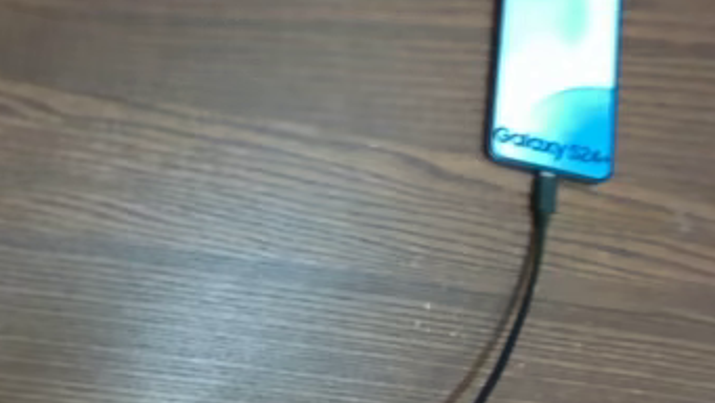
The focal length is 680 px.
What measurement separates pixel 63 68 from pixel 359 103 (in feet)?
0.498

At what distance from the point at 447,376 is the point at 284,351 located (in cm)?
8.7

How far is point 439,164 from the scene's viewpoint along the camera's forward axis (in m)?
0.379

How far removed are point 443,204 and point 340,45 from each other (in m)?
0.102

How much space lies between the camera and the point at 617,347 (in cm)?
39.0

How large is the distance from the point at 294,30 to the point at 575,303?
0.695 feet

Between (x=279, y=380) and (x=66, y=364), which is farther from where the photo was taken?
(x=279, y=380)

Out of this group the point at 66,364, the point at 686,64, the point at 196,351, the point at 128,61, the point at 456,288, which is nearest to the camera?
the point at 66,364

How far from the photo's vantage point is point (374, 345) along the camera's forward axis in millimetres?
342

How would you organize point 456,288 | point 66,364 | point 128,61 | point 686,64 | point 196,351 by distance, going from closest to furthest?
point 66,364 → point 196,351 → point 128,61 → point 456,288 → point 686,64

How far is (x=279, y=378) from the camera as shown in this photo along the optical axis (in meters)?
0.322

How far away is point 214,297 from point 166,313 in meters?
0.024

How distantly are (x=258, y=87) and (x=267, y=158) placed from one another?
0.125ft

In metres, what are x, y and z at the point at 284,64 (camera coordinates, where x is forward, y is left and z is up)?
(0.362, 0.040, 0.071)

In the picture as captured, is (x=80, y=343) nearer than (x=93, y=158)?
Yes

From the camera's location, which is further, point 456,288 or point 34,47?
point 456,288

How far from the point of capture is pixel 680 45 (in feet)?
1.496

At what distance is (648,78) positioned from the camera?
44.1 cm

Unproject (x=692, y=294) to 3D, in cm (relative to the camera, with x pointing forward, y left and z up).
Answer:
(41.6, -19.0, -5.5)

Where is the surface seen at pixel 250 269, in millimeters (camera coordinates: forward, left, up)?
(329, 53, -34)

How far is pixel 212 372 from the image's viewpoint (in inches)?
12.28

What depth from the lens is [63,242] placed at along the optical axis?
11.89 inches

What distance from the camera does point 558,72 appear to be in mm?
409
